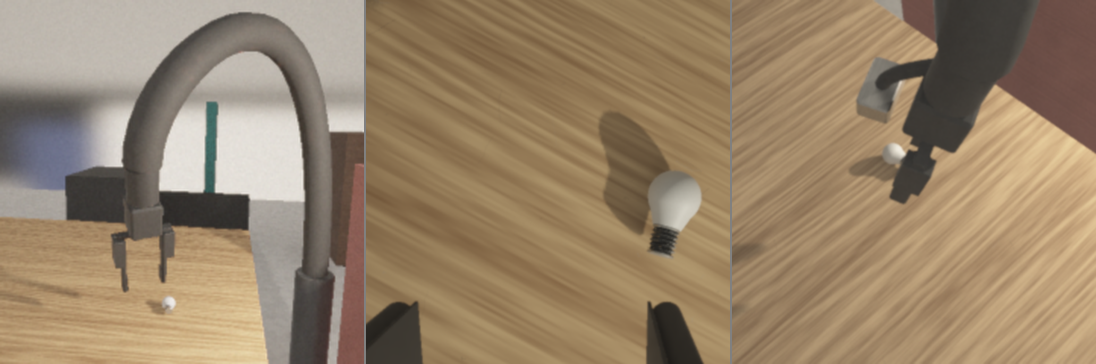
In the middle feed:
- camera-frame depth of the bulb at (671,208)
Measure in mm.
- Around 162 millimeters.
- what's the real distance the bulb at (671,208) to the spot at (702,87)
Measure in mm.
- About 82 millimeters.
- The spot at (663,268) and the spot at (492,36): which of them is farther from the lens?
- The more distant is the spot at (492,36).
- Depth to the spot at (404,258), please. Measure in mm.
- Around 187 millimeters.
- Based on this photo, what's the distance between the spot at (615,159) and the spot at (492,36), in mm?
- Close to 97 millimeters.
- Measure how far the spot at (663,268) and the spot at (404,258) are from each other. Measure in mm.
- That's roughly 127 millimeters.
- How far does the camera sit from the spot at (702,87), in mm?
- 197 millimeters.
